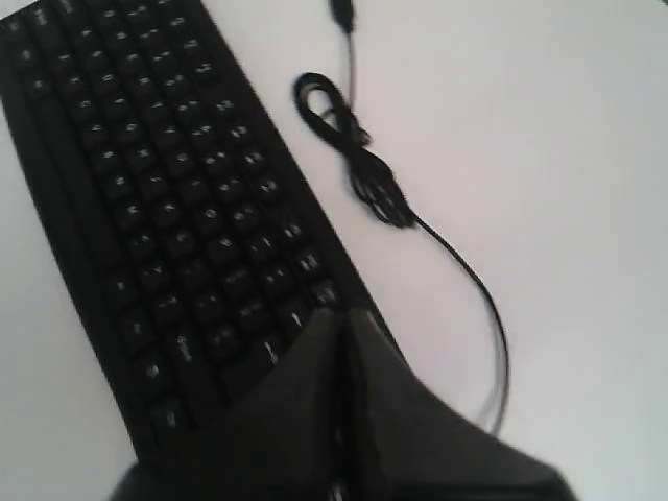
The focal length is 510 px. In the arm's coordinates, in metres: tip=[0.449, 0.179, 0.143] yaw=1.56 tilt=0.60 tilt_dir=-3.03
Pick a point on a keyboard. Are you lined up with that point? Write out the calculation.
Keyboard: pixel (198, 249)
Spot straight below the gripper: (355, 362)
Gap right in the image ≈ -0.083 m
Gap up in the image ≈ 0.057 m
Image right, in the arm's axes = (cos(yaw), sin(yaw)) = (cos(1.56), sin(1.56)) = (0.011, 1.000)
Image up, in the arm's axes = (-sin(yaw), cos(yaw)) = (-1.000, 0.011)
Move = gap right × image right + gap up × image up = -0.083 × (0.011, 1.000) + 0.057 × (-1.000, 0.011) = (-0.058, -0.082) m
Goal = tip + move = (0.449, 0.179) + (-0.058, -0.082) = (0.391, 0.097) m
Length of the move = √((-0.058)² + (-0.082)²) = 0.100 m
Lined up (within 0.02 m)? 0.100 ≥ 0.02, so no
